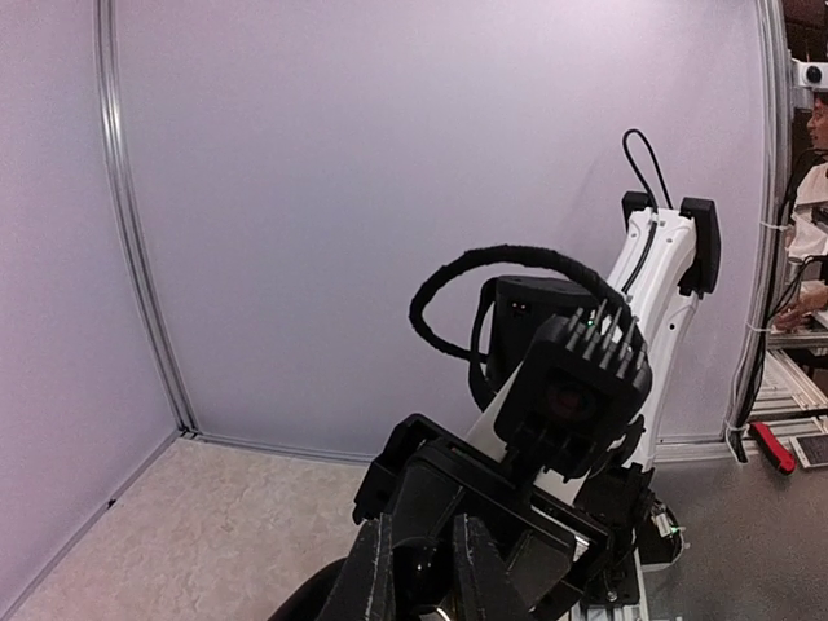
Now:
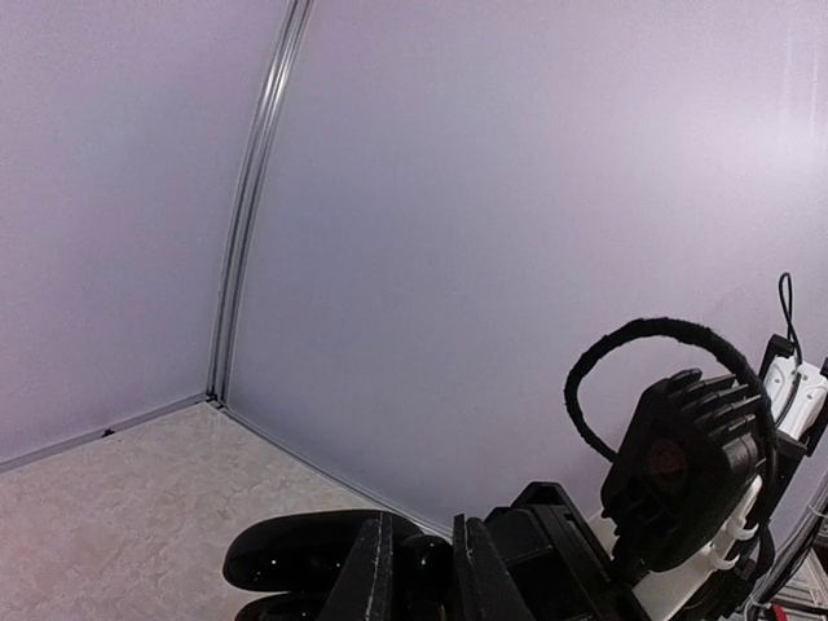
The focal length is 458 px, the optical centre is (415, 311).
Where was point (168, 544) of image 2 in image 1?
[192, 572]
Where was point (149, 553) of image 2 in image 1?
[180, 587]
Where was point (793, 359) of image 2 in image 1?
[649, 208]
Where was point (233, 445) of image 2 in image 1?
[215, 465]
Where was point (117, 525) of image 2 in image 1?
[147, 577]
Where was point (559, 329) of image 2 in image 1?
[437, 251]
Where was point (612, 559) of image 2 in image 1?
moved
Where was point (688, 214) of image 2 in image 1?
[516, 101]
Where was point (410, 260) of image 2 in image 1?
[287, 243]
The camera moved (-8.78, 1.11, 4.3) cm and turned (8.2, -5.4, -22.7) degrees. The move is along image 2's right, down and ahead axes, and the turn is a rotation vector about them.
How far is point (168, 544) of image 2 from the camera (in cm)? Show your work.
In image 1: (192, 572)
Lens distortion: too large to triangulate
Depth by eye ≈ 43.3 cm
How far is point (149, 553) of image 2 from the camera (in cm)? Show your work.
In image 1: (180, 587)
Lens distortion: too large to triangulate
Depth by eye ≈ 40.9 cm
